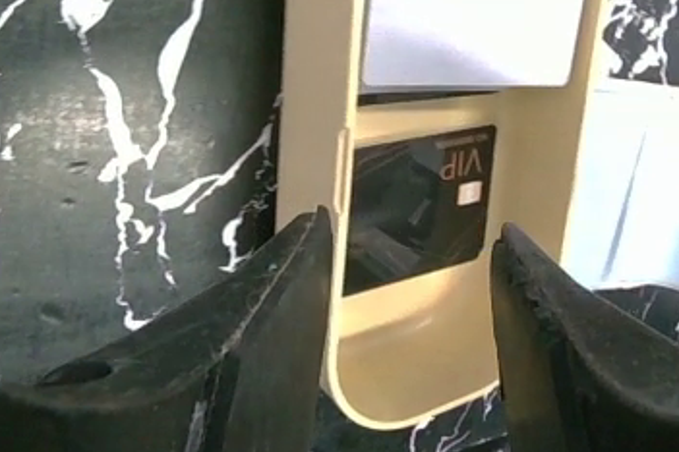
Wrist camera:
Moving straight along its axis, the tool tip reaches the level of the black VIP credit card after 7.6 centimeters.
